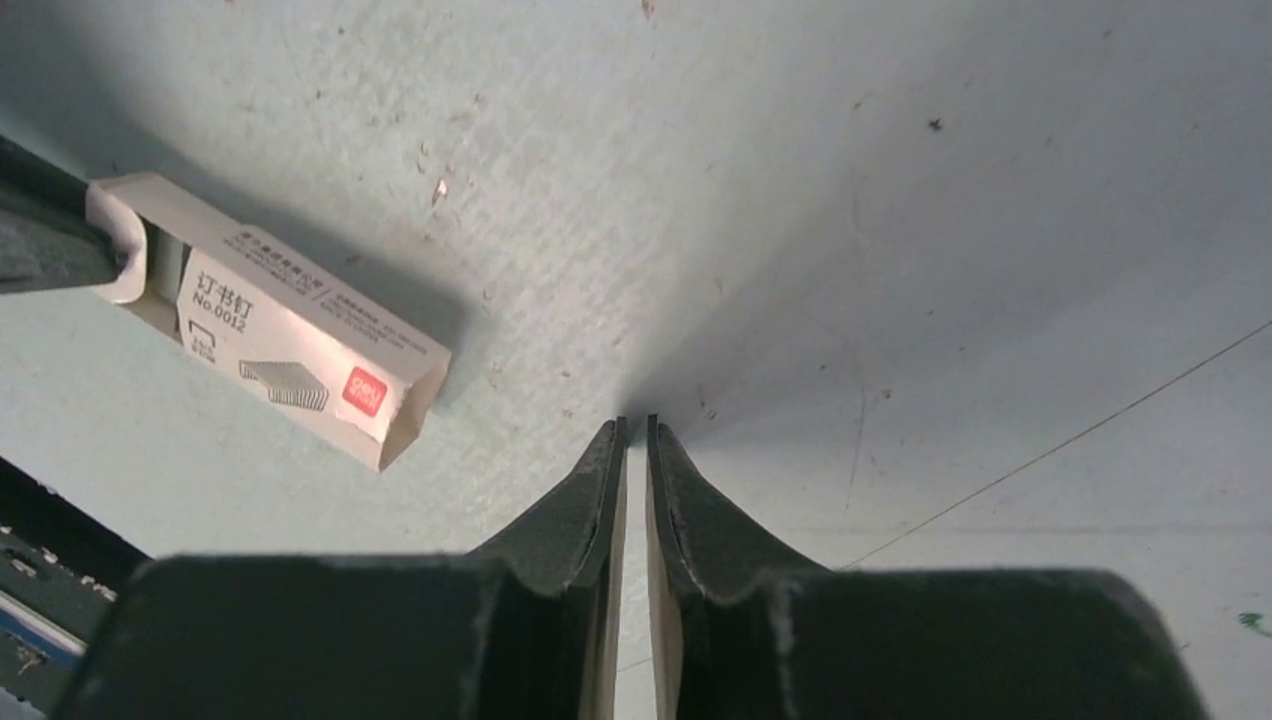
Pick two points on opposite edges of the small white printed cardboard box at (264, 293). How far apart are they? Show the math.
True size ≈ 3.2 cm
Edge pixels: (217, 370), (292, 249)
Apparent size = √((292 − 217)² + (370 − 249)²) = 142 px
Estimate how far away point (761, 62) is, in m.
0.11
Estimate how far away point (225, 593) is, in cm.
3.3
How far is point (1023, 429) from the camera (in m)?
0.13
